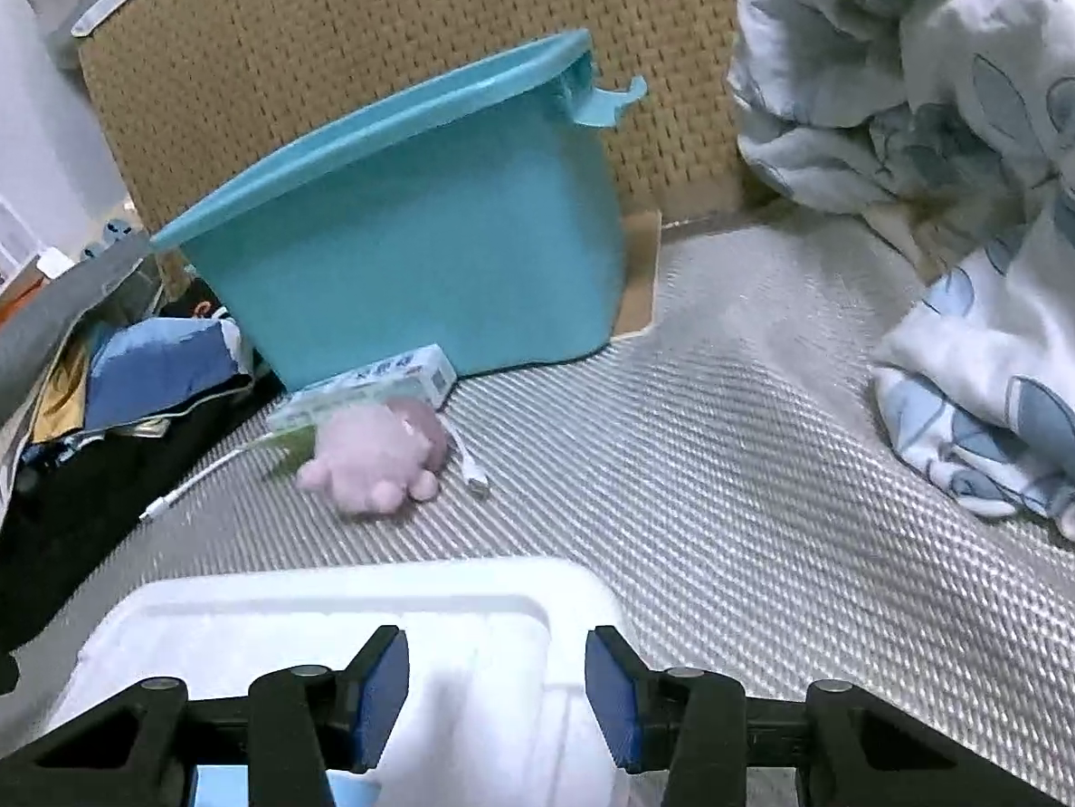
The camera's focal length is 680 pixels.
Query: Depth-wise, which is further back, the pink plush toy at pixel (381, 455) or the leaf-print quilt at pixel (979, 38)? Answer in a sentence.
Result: Of the pink plush toy at pixel (381, 455) and the leaf-print quilt at pixel (979, 38), the more remote from the camera is the pink plush toy.
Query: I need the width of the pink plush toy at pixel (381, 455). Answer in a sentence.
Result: The span of the pink plush toy at pixel (381, 455) from edge to edge is 6.0 centimetres.
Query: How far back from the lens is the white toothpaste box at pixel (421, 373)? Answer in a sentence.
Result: The distance between the lens and the white toothpaste box at pixel (421, 373) is 34.7 centimetres.
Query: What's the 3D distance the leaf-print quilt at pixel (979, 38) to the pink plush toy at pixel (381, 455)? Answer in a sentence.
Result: A string stretched from the leaf-print quilt at pixel (979, 38) to the pink plush toy at pixel (381, 455) would measure 28.4 centimetres.
